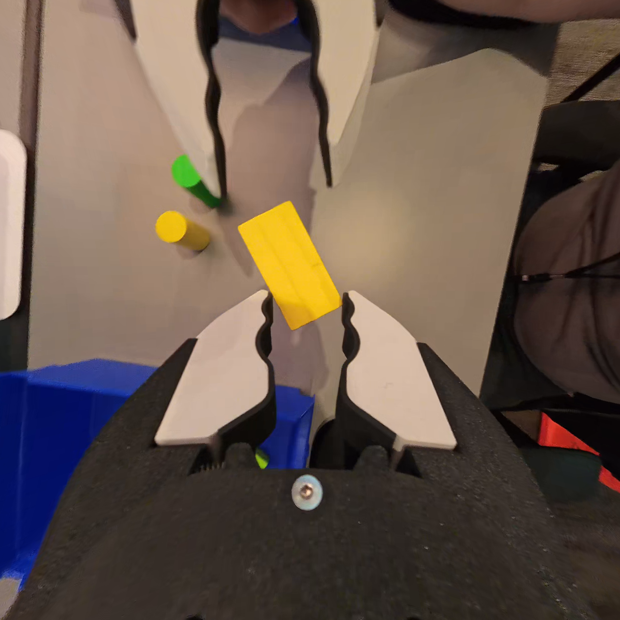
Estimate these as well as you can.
<question>Which sits further from the lens, the yellow cylinder at (181, 231) or the grey table at (419, 234)?</question>
<answer>the grey table</answer>
<question>What's the z-distance of the yellow arch block at (288, 265) from the camera? [centimeters]</question>
<answer>13.0cm</answer>
<question>What depth would a depth sensor at the camera report for the green cylinder at (192, 182)? [centimeters]</question>
<answer>25.2cm</answer>
<question>Seen from the camera, which is farther off, pixel (186, 379) or pixel (505, 42)?</question>
<answer>pixel (505, 42)</answer>
<question>Need depth of pixel (70, 263) from the camera. [centimeters]</question>
<answer>32.4cm</answer>
<question>Quick one: depth of pixel (224, 277)? [centimeters]</question>
<answer>32.1cm</answer>
<question>What's the z-distance of pixel (612, 4) from the camera? [centimeters]</question>
<answer>22.8cm</answer>
